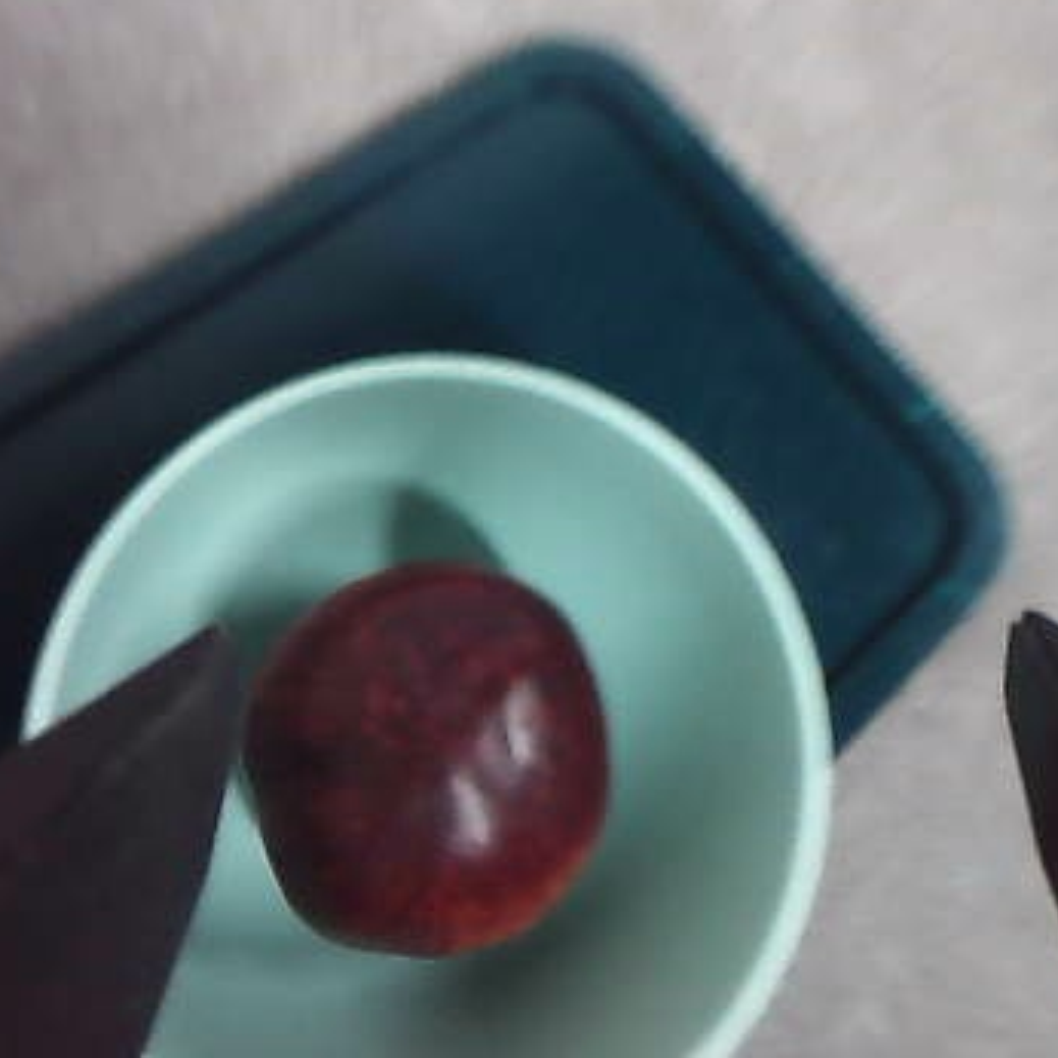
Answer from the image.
width (the plum) = 0.056 metres
